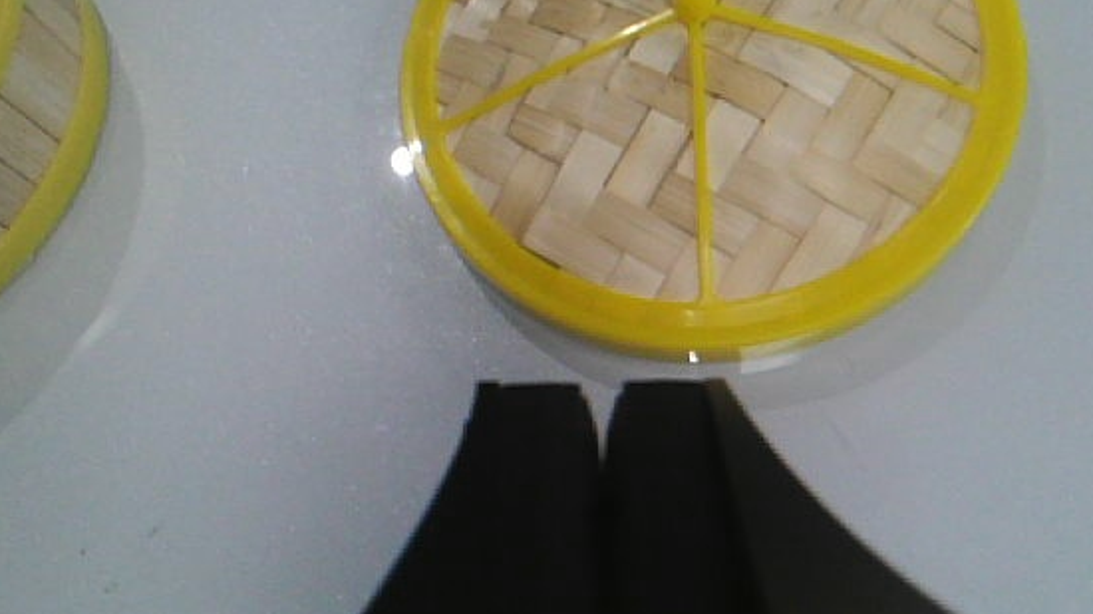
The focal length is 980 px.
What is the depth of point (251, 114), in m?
0.382
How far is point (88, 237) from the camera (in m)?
0.366
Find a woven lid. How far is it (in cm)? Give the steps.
Pixel: (714, 76)
Edge pixels: (404, 103), (1021, 70)
Apparent span = √((1021 − 404)² + (103 − 70)²) = 618 px
Real span ≈ 21.3 cm
Depth = focal length × real span ÷ apparent span = 980 × 21.3 ÷ 618 = 33.8 cm
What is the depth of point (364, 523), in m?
0.308
